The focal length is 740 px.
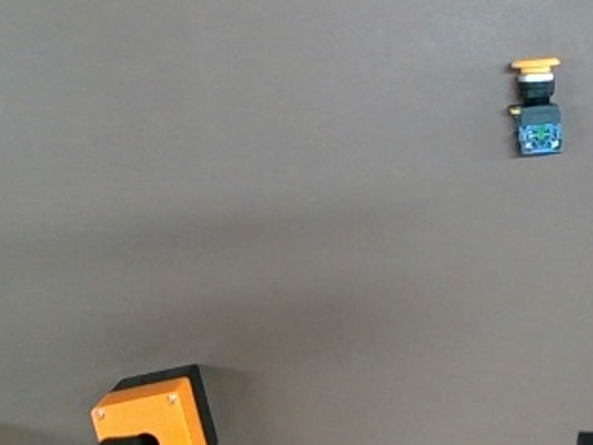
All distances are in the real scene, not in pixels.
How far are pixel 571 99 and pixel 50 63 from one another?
0.436 metres

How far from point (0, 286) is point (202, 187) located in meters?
0.197

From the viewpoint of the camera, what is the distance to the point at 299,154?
2.054 feet

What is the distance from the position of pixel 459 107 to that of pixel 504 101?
0.126 ft

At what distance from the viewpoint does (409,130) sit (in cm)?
60.9

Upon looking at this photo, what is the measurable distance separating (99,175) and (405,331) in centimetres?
29.3

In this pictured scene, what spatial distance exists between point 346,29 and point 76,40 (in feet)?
0.736

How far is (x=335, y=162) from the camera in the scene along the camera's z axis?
0.623 metres

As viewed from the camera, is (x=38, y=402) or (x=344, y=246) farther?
(x=38, y=402)

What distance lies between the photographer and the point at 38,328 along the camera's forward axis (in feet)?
2.246

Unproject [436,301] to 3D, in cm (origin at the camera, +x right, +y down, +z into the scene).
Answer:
(12.2, 6.8, 63.3)

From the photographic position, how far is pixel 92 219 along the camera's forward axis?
661 mm

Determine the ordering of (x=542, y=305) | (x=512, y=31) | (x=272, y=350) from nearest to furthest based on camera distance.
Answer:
(x=512, y=31) → (x=542, y=305) → (x=272, y=350)

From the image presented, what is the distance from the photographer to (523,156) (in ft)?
1.967

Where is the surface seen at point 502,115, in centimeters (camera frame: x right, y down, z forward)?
(17.2, -9.0, 59.6)

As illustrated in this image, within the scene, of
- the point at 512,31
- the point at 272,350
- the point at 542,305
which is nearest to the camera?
the point at 512,31

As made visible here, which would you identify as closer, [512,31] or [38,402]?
[512,31]

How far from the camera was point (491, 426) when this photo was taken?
2.122ft

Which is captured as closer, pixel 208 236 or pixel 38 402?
pixel 208 236

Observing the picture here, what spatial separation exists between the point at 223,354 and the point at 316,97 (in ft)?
0.782

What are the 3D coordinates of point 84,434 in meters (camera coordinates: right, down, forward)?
(-0.184, 0.187, 0.697)

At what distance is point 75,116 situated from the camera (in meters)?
0.647

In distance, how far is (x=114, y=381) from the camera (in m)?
0.684
